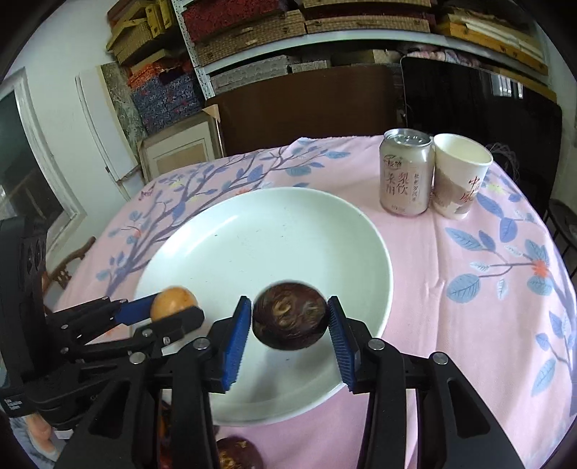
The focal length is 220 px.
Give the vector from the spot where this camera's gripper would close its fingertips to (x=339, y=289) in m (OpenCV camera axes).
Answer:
(0.042, 0.001, 0.059)

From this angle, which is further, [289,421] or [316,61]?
[316,61]

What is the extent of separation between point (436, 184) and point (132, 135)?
163.0 cm

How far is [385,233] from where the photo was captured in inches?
8.99

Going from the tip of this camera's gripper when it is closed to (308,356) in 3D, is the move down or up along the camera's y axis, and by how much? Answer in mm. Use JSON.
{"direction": "down", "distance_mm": 46}

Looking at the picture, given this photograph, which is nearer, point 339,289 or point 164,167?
point 339,289

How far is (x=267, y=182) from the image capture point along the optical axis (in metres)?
0.35

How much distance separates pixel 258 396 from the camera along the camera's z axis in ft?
0.44

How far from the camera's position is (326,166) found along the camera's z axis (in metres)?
0.34

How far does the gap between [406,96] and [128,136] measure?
1573 mm

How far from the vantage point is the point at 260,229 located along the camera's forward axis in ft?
0.88

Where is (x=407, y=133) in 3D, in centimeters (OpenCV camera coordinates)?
(13.2, -12.7, 20.1)

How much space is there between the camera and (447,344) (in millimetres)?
129

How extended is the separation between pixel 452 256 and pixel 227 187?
354 millimetres

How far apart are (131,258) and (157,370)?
0.34 meters

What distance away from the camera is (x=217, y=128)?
3.086 feet

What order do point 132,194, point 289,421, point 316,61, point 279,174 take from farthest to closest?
point 132,194 > point 316,61 > point 279,174 > point 289,421

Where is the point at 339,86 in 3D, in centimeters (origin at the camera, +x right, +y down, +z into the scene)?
(20.5, -66.8, 73.8)

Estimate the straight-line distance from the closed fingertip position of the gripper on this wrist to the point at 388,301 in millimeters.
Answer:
68

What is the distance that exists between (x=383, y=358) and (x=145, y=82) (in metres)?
1.64

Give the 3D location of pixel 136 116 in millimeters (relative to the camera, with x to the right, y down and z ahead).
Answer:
(-1042, -877, 1042)

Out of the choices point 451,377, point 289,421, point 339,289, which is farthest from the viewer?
point 339,289

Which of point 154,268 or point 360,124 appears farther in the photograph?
point 360,124

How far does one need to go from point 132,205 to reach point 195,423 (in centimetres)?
61.5

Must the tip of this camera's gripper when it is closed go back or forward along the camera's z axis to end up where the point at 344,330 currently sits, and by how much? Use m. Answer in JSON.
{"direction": "back", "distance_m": 0.043}

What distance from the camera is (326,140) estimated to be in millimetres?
419

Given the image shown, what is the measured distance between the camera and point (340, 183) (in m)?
0.31
